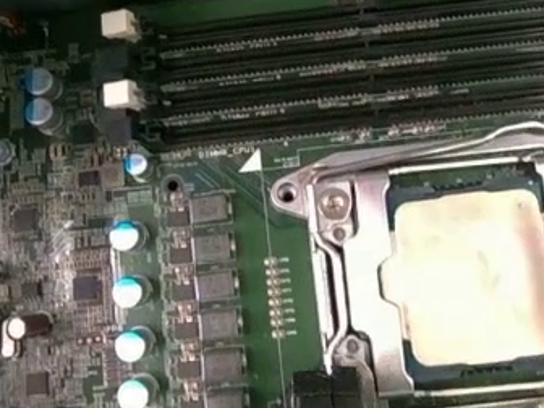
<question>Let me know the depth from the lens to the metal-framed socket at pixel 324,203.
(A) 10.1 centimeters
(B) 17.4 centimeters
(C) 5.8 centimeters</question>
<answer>B</answer>
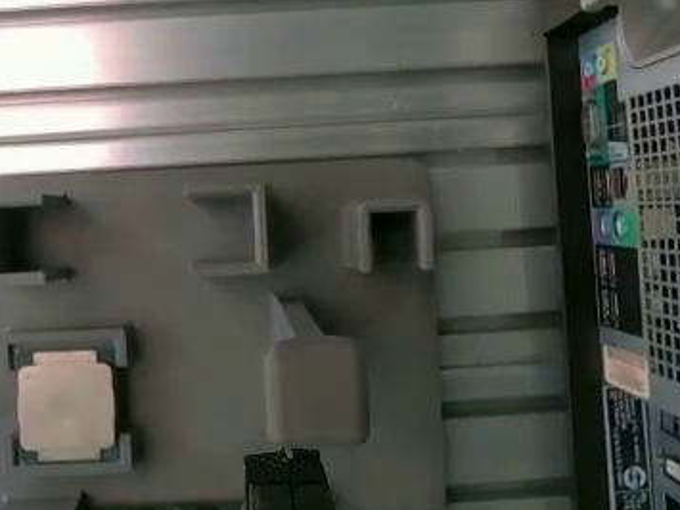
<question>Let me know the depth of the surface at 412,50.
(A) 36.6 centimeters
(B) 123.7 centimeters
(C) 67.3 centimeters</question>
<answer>A</answer>
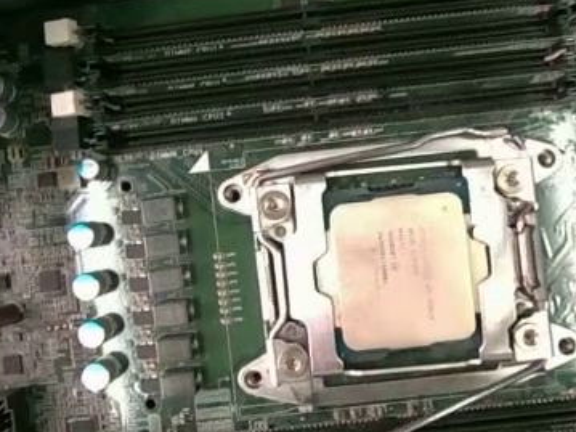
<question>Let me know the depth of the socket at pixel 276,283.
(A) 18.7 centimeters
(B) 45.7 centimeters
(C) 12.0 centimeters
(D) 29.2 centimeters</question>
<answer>A</answer>
